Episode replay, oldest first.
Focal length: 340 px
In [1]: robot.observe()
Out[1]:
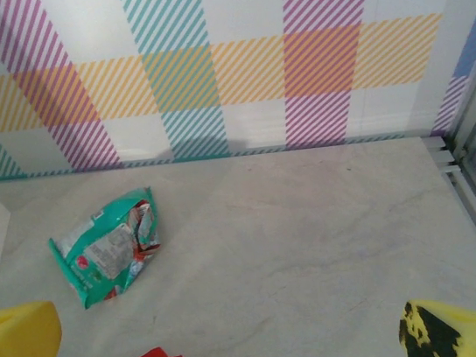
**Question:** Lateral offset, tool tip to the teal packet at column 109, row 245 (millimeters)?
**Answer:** Looks like 136 millimeters left.

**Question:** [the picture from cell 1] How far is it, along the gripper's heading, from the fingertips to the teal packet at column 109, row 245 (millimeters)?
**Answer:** 263 millimeters forward.

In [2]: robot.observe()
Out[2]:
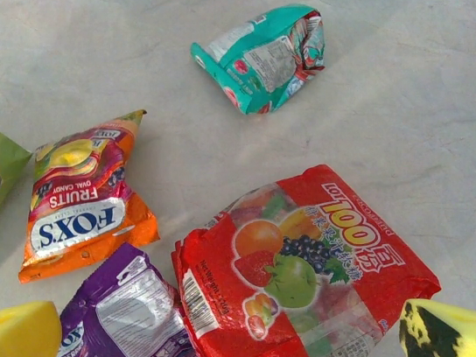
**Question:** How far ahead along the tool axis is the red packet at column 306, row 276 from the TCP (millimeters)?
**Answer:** Estimated 114 millimeters.

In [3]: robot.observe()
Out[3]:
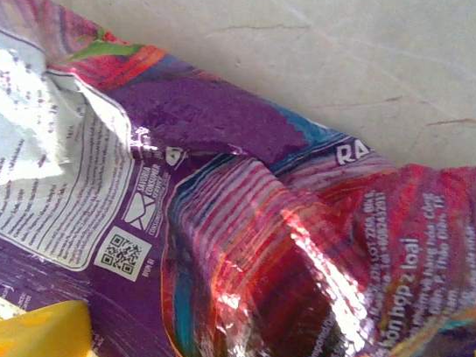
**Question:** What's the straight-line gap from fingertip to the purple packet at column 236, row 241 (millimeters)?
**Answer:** Around 39 millimeters to the purple packet at column 236, row 241.

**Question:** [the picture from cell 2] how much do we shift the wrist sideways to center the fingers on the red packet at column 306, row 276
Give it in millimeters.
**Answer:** Approximately 54 millimeters right.

